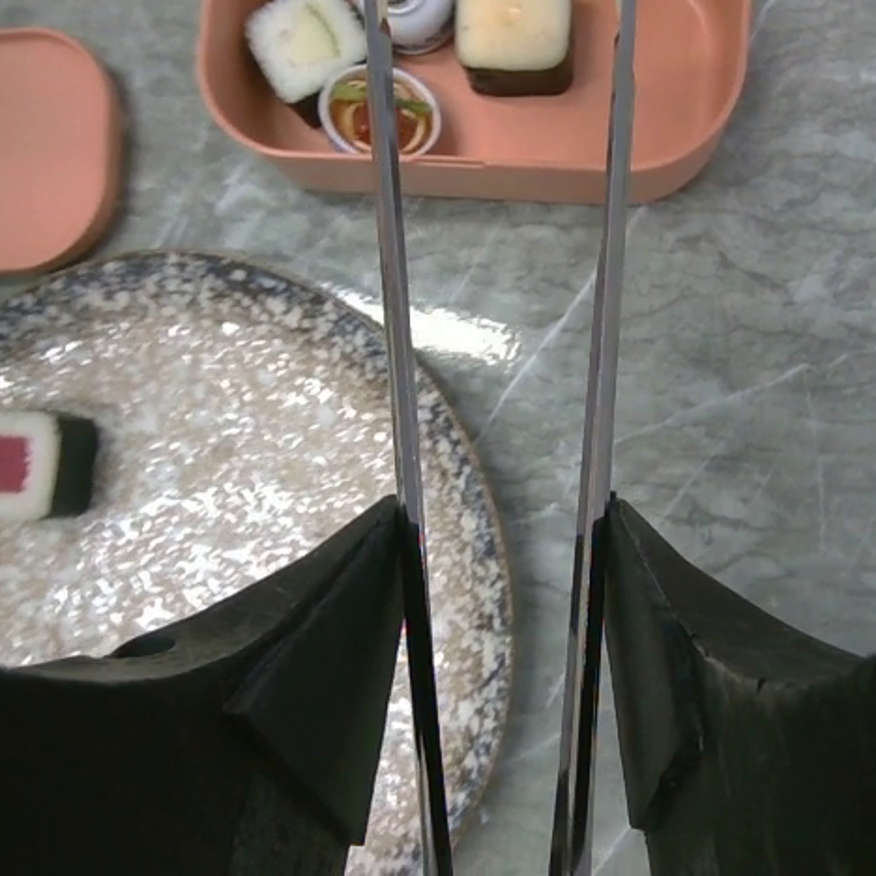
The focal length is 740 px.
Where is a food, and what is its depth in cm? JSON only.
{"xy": [25, 463], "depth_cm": 26.7}
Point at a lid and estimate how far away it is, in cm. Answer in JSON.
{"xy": [17, 109], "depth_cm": 30.5}
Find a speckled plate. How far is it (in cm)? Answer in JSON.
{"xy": [229, 380], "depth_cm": 28.6}
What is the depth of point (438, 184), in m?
0.267
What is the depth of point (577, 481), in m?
0.277
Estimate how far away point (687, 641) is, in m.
0.077
